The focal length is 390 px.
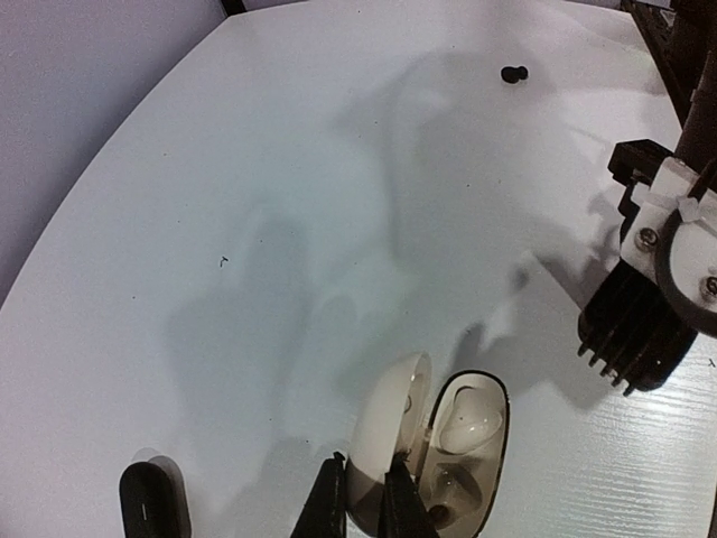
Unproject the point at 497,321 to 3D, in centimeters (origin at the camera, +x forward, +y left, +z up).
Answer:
(21.5, -8.8, -3.0)

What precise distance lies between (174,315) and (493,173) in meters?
0.266

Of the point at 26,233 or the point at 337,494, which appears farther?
the point at 26,233

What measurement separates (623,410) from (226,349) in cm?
25.2

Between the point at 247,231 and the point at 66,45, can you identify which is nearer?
the point at 247,231

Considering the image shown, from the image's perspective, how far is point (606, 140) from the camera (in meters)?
0.261

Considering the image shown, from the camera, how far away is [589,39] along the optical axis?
1.109ft

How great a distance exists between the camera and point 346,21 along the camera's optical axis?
0.465 meters

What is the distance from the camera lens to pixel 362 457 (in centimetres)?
8.9

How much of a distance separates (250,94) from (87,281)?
0.277 metres

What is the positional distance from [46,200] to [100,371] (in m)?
0.333

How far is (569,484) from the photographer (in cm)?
15.9

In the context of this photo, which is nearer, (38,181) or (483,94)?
(483,94)

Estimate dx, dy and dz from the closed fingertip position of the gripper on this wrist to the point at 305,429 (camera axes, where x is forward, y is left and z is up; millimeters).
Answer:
(118, 28, -39)

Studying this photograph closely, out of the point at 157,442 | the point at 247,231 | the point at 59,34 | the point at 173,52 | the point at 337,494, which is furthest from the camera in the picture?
the point at 173,52

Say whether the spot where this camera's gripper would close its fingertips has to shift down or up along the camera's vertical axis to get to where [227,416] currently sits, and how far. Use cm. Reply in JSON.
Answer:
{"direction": "down", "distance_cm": 3.9}

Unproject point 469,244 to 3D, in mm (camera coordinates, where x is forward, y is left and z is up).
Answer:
(244, -80, 17)

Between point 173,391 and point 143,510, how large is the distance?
0.288 feet

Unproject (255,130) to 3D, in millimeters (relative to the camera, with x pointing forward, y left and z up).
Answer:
(367, 95, 142)

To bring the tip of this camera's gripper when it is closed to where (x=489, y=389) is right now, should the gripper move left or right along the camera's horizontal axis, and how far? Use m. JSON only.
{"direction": "right", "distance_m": 0.040}

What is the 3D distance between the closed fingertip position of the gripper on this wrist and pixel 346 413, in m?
0.120

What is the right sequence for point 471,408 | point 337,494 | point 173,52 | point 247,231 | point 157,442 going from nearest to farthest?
point 337,494 → point 471,408 → point 157,442 → point 247,231 → point 173,52

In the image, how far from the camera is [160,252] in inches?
12.32

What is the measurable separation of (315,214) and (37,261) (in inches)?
14.83

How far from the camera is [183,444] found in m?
0.220

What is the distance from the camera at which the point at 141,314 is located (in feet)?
0.929

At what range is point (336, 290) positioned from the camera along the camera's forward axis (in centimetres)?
25.1
